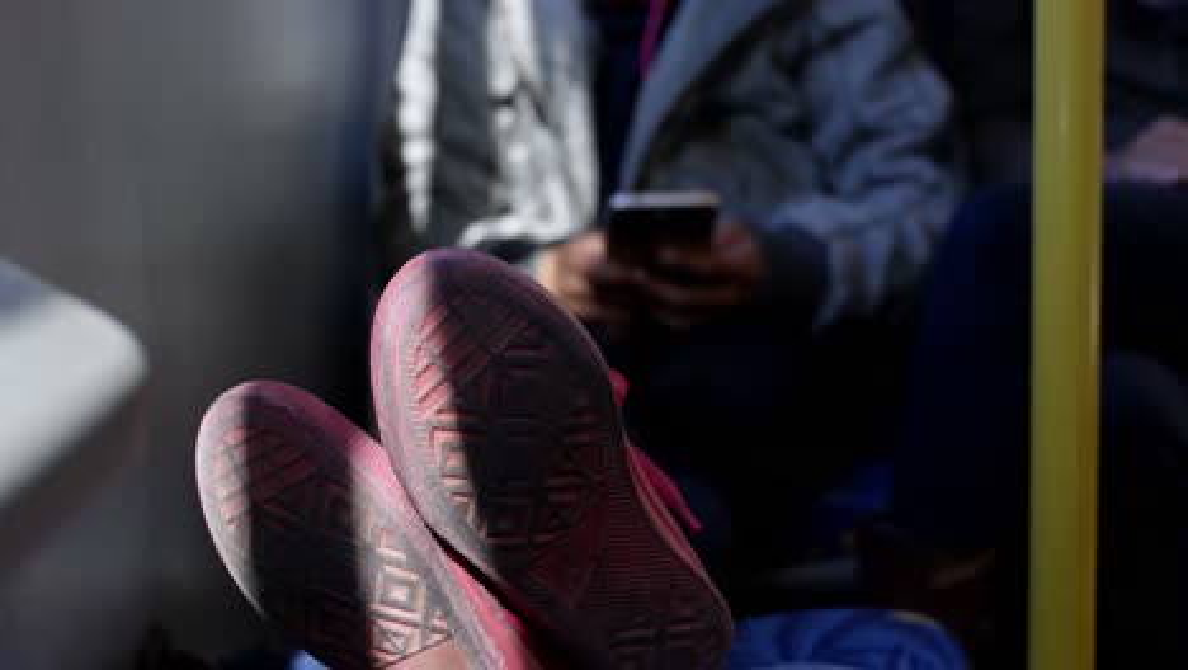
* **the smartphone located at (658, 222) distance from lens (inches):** 59.2
